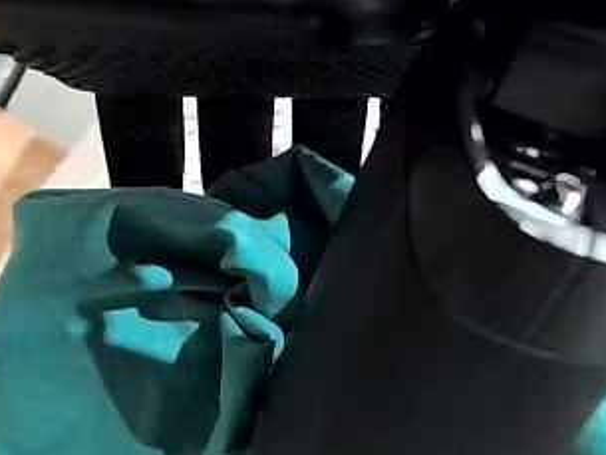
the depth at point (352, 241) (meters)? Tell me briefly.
The camera sees point (352, 241) at a depth of 0.066 m.
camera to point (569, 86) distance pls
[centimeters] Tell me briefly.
The camera sees point (569, 86) at a depth of 5.8 cm.
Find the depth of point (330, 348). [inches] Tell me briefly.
From the lens, point (330, 348) is about 2.7 in away.
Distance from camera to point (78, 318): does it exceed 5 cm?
Yes.
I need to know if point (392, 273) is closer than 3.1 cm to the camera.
No.
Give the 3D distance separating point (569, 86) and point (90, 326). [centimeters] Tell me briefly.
The vector from point (569, 86) to point (90, 326) has a length of 7.1 cm.
